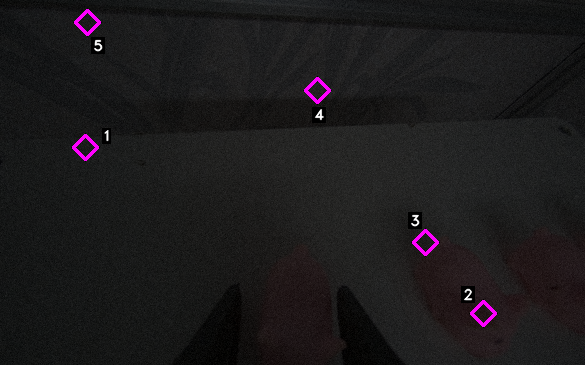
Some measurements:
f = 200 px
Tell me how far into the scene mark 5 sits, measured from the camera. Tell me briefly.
Along the camera's viewing axis, mark 5 is 0.222 m out.
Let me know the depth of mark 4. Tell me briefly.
Mark 4 sits 0.360 m from the camera.
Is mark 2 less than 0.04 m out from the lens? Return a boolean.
false
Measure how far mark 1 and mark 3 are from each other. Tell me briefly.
The distance from mark 1 to mark 3 is 0.221 m.
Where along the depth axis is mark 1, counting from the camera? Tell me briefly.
Seen from the camera, mark 1 lies at a depth of 0.129 m.
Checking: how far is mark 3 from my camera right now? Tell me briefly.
Along the camera's viewing axis, mark 3 is 0.129 m out.
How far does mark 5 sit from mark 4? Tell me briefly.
As the crow flies, mark 4 to mark 5 is 0.300 m.
